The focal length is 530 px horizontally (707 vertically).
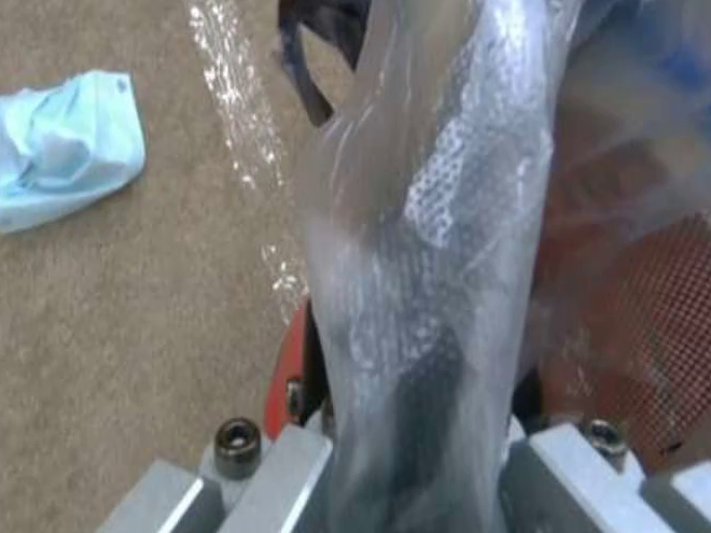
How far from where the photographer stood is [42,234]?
0.375 m

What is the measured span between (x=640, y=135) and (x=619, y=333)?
0.073m

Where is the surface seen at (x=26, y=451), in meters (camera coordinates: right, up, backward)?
(-0.220, -0.093, -0.337)

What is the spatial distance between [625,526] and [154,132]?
403 mm

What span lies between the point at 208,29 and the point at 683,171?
372 millimetres

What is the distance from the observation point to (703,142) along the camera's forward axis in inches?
6.46

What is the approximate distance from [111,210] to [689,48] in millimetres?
364

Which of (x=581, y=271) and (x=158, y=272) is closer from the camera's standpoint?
(x=581, y=271)

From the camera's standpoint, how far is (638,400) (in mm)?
217

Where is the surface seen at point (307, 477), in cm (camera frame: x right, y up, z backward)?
(-0.8, -2.5, -8.2)

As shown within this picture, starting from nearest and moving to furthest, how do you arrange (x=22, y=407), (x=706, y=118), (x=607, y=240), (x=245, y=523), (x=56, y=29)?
(x=245, y=523) → (x=706, y=118) → (x=607, y=240) → (x=22, y=407) → (x=56, y=29)

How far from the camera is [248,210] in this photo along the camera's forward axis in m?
0.402

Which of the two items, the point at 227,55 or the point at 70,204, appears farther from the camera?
the point at 227,55

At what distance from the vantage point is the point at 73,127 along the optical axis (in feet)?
1.168

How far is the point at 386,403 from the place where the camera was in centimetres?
8.4

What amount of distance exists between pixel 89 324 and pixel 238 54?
200 millimetres

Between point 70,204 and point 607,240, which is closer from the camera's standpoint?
point 607,240

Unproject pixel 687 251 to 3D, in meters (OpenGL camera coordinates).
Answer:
(0.121, 0.004, -0.197)

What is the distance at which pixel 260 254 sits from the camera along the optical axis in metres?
0.395

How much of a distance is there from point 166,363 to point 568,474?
33.2 cm

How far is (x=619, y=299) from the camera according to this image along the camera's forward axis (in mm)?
213

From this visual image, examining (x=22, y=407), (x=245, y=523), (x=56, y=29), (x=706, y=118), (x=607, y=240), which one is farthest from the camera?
(x=56, y=29)

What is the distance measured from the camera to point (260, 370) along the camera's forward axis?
1.224 feet
